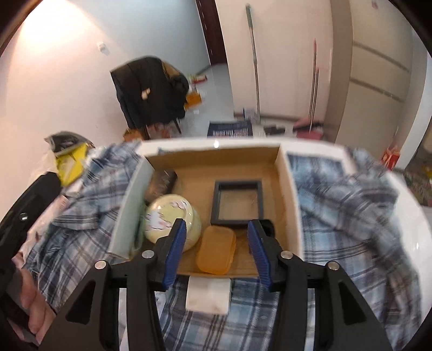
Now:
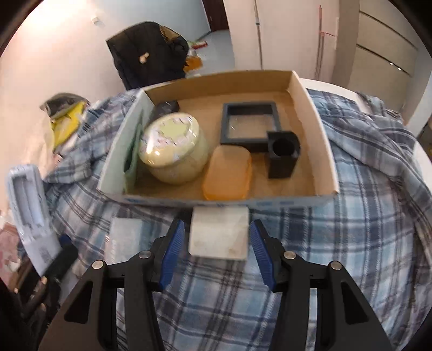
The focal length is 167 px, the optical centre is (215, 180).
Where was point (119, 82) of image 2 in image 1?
[121, 115]
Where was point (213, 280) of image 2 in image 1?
[203, 325]
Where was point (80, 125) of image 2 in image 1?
[85, 172]
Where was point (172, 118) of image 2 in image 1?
[170, 201]
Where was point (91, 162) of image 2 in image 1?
[97, 215]
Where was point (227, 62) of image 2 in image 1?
[226, 98]
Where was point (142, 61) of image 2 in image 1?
[144, 97]
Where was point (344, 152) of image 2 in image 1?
[321, 223]
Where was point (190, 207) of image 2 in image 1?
[186, 275]
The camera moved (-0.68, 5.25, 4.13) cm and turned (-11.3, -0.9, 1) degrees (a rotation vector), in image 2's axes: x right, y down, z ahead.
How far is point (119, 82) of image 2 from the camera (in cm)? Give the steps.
Match in image 1: (121, 115)
Lens distortion: too large to triangulate
Depth ~ 143.3 cm
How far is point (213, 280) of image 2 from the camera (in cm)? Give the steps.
Match in image 1: (203, 325)
Lens distortion: too large to triangulate
Depth ~ 13.1 cm
